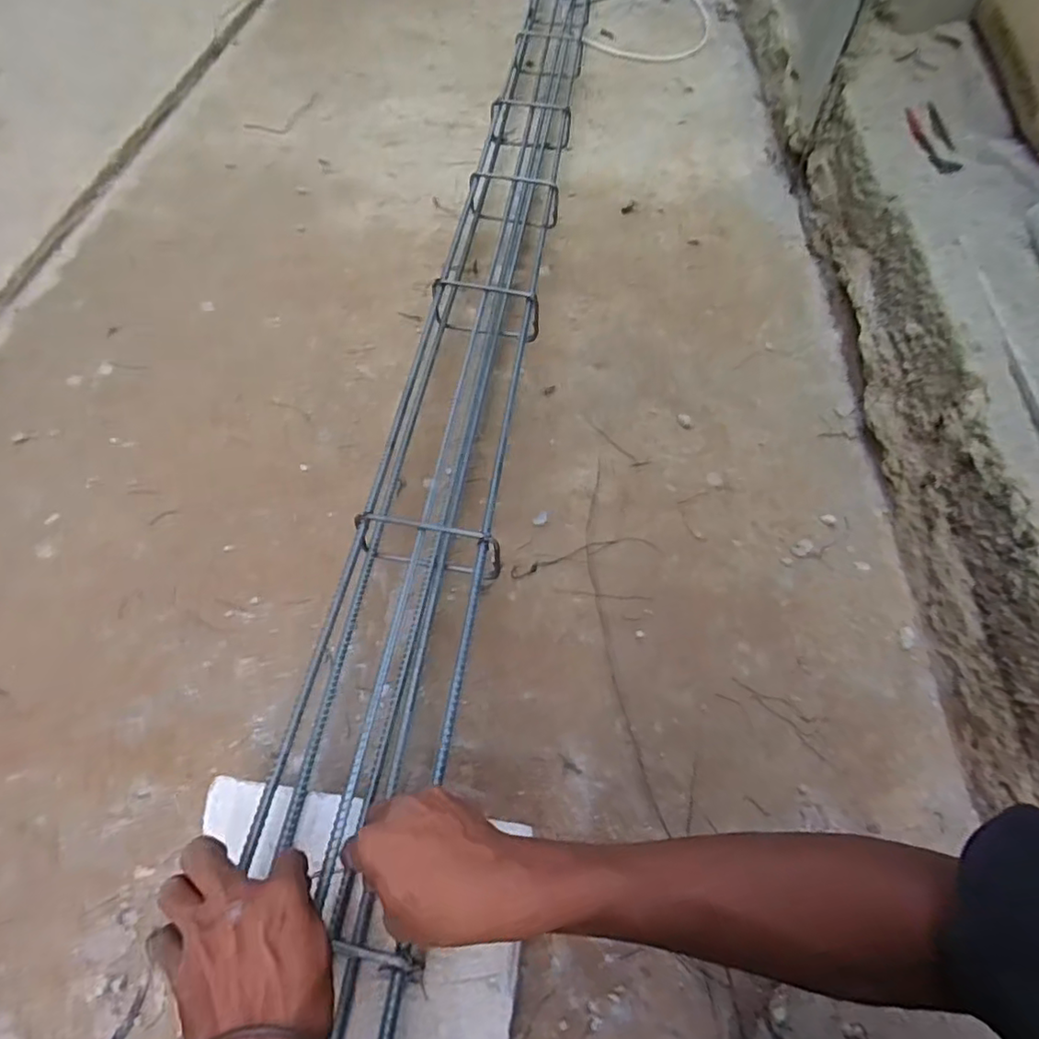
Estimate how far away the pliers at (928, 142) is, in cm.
88.0
